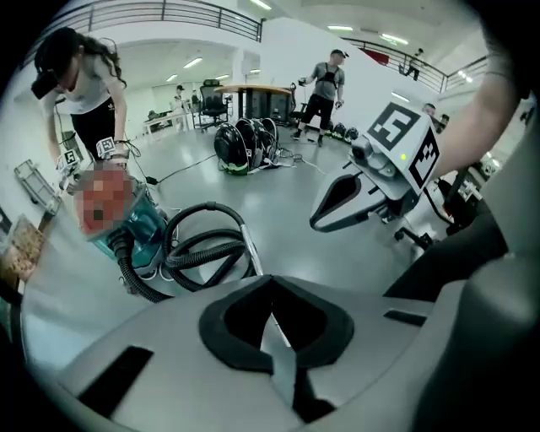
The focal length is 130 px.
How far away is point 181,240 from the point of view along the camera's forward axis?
0.602m

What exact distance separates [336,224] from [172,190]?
117.8 centimetres

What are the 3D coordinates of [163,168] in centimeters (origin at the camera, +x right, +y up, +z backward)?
(-122.5, 51.7, -117.5)

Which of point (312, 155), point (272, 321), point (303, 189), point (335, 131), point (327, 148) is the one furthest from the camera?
point (335, 131)

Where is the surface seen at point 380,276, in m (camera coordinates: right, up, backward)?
(0.633, -0.361, -0.547)

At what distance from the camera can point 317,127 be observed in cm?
332.6

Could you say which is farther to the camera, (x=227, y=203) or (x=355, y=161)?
(x=227, y=203)

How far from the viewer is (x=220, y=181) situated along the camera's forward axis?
1012 millimetres

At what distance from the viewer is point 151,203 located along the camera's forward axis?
0.440 meters

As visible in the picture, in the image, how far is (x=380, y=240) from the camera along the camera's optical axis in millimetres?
730

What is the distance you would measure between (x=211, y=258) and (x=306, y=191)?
88.1 centimetres

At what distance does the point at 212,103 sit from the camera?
7.285 feet

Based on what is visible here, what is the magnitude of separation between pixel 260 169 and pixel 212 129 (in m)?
2.517

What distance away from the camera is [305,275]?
21.71 inches

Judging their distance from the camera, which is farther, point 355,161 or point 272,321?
point 272,321

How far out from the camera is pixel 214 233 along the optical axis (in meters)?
0.606

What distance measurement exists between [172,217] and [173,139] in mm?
2539
